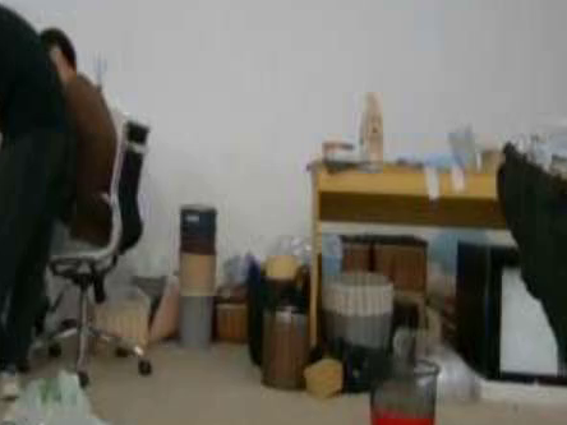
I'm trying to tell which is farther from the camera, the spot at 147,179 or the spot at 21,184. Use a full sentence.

When the spot at 147,179 and the spot at 21,184 are compared by camera distance, the farther is the spot at 147,179.

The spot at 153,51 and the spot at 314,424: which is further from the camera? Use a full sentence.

Of the spot at 153,51 and the spot at 314,424, the one farther from the camera is the spot at 153,51.

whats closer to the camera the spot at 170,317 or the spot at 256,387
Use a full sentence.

Between the spot at 170,317 and the spot at 256,387, the one more in the foreground is the spot at 256,387.

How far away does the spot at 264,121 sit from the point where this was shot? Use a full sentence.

The camera is separated from the spot at 264,121 by 378 cm.

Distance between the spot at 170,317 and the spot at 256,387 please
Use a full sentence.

Measured point to point, the spot at 170,317 and the spot at 256,387 are 82 cm apart.

